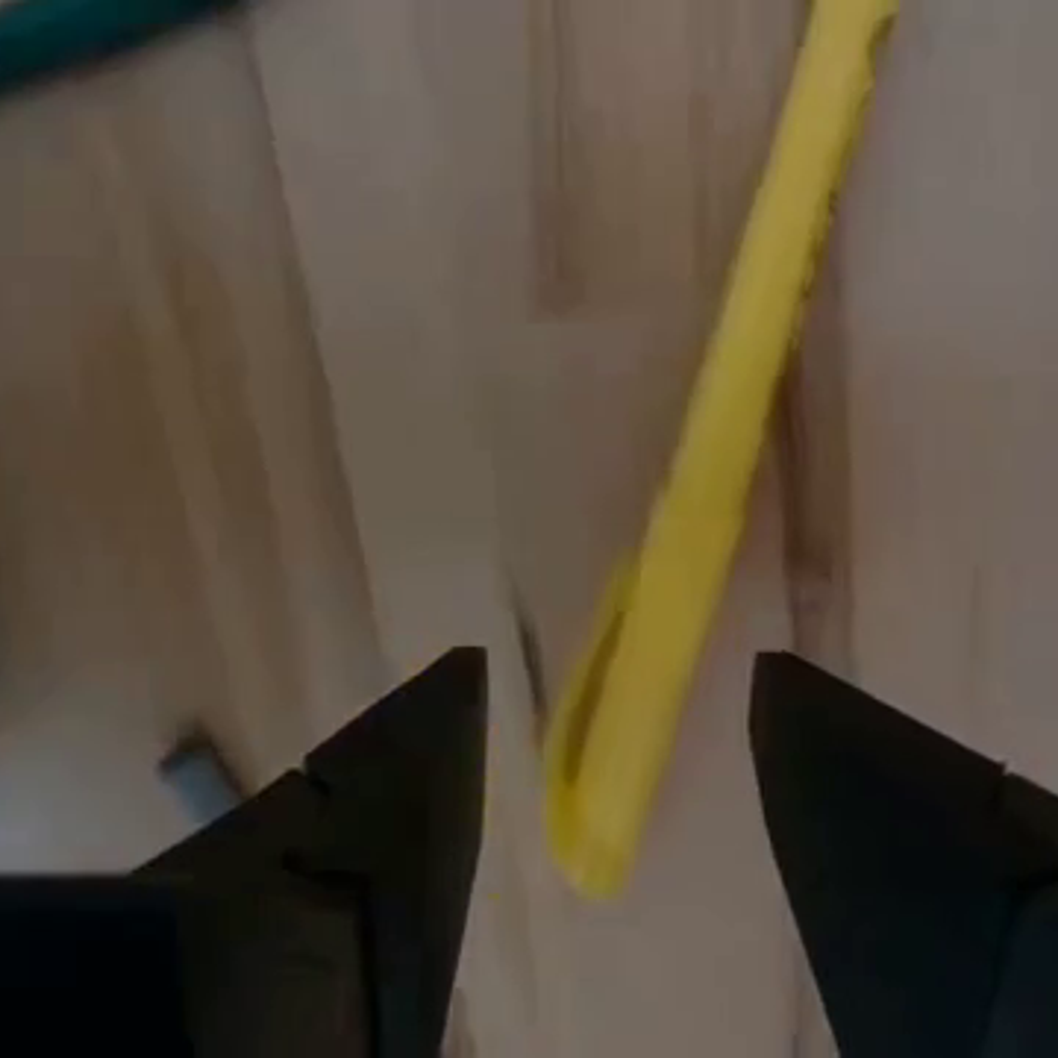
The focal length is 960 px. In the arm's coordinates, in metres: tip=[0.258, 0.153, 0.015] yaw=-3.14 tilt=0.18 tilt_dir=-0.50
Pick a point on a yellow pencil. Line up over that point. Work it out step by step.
Yellow pencil: pixel (709, 474)
Spot straight below the gripper: (647, 660)
Error right in the picture ≈ 0.007 m
Error up in the picture ≈ 0.023 m
Picture right, in the arm's axes = (cos(yaw), sin(yaw)) = (cos(-3.14), sin(-3.14)) = (-1.000, -0.002)
Picture up, in the arm's axes = (-sin(yaw), cos(yaw)) = (0.002, -1.000)
Move = error right × picture right + error up × picture up = 0.007 × (-1.000, -0.002) + 0.023 × (0.002, -1.000) = (-0.007, -0.023) m
Goal = tip + move = (0.258, 0.153) + (-0.007, -0.023) = (0.251, 0.130) m
Length of the move = √((-0.007)² + (-0.023)²) = 0.024 m
Lined up before the move (within 0.02 m)? 0.024 ≥ 0.02, so no
